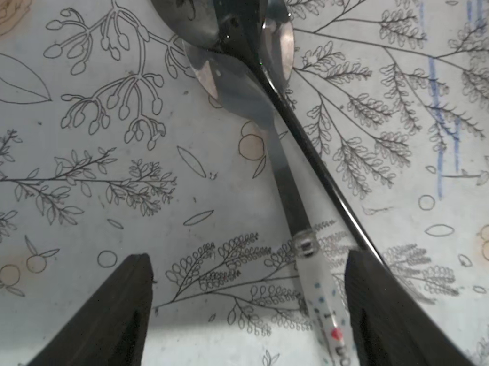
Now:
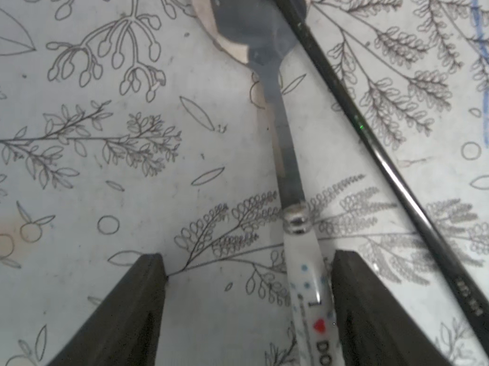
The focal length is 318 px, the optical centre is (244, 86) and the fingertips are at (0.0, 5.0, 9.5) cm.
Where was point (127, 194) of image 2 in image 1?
[125, 231]
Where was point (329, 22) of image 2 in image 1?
[309, 87]
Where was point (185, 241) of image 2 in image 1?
[175, 276]
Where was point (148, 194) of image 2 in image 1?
[145, 232]
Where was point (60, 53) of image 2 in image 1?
[73, 104]
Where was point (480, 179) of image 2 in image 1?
[434, 228]
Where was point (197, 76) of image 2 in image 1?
[193, 129]
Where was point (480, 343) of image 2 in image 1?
out of view
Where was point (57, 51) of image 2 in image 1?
[70, 102]
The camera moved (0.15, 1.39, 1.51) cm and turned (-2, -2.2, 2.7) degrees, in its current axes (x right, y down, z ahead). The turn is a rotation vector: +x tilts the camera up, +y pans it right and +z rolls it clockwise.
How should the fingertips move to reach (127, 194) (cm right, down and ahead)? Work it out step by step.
In image 1: (125, 231)
Lens distortion: small, but non-square pixels can throw off triangulation
Depth ≈ 9.7 cm
Right of the camera ≈ -3.6 cm
Down from the camera ≈ 3.1 cm
From the fingertips = (right, down, depth) - fingertips = (-3.6, 3.1, 9.7) - (0.0, 5.0, 9.5) = (-3.6, -1.9, 0.2) cm
Would the fingertips close on that exact spot? maybe
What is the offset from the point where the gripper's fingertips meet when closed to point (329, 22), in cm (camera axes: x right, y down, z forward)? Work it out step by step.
In image 1: (309, 87)
Lens distortion: small
Without the rotation = (309, 87) rotated by (2, 2.2, -2.7) degrees = (322, 72)
Shift in y = 72 - 22 = 50 px
Pixels from centre = 72 - 86 = -14 px
Depth = (focal length · move down - pixels from centre · move ahead) / shift = (318 · 1.39 - (-14) · 1.51) / 50 = (442.02 - (-21.14)) / 50 = 463.16 / 50 = 9.3 cm
Right of the camera ≈ 2.5 cm
Down from the camera ≈ -1.7 cm
From the fingertips = (right, down, depth) - fingertips = (2.5, -1.7, 9.3) - (0.0, 5.0, 9.5) = (2.5, -6.7, -0.2) cm
Would the fingertips close on that exact spot? no
